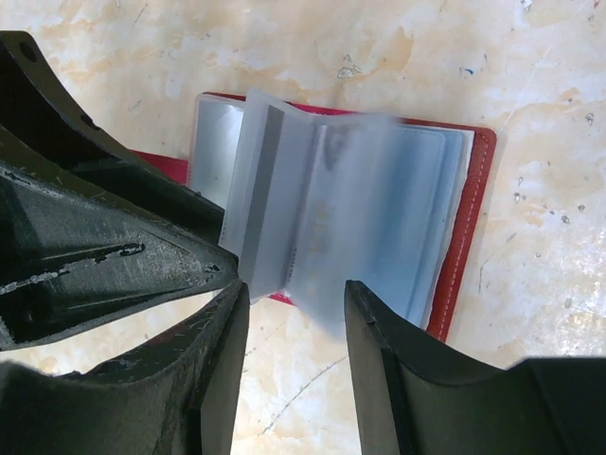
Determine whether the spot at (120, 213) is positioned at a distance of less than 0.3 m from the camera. yes
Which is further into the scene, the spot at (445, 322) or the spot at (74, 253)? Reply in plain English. Checking the spot at (445, 322) against the spot at (74, 253), the farther from the camera turns out to be the spot at (445, 322).
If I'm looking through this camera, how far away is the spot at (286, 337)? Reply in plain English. In this image, the depth of the spot at (286, 337) is roughly 0.226 m.
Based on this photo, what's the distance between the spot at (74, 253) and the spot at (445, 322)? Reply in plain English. distance from the spot at (74, 253) to the spot at (445, 322) is roughly 0.159 m
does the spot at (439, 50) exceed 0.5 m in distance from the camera no
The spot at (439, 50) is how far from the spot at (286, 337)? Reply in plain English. The vector from the spot at (286, 337) to the spot at (439, 50) has a length of 0.165 m.
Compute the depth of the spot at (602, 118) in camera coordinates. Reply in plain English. The spot at (602, 118) has a depth from the camera of 0.166 m.
